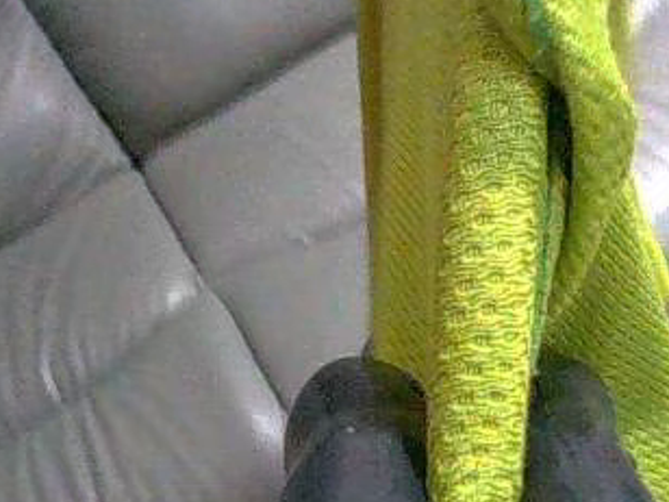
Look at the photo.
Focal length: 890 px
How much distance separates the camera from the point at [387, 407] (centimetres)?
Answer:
I'd say 7.4 centimetres.
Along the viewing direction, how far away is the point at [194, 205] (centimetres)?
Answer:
89.0 centimetres, roughly.
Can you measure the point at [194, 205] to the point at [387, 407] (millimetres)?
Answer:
I'd say 830 millimetres.
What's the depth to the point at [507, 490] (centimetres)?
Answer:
It's about 6.3 centimetres away.
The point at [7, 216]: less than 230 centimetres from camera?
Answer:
Yes.
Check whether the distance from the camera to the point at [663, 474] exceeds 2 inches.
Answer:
Yes.
